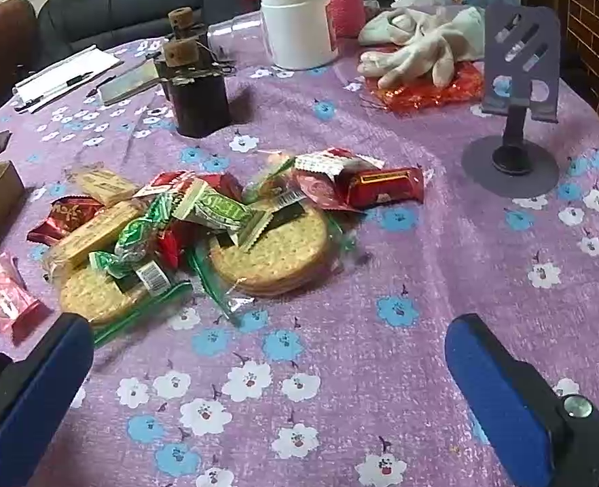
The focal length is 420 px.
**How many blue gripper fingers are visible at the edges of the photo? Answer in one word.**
Two

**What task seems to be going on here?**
Picking up or sorting wrapped snacks

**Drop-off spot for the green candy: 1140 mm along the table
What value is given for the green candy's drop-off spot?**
1140 mm

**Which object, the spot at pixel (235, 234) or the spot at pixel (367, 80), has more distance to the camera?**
The spot at pixel (367, 80)

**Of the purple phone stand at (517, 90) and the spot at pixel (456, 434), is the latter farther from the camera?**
No

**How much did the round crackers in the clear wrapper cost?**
The photo can't show what they cost.

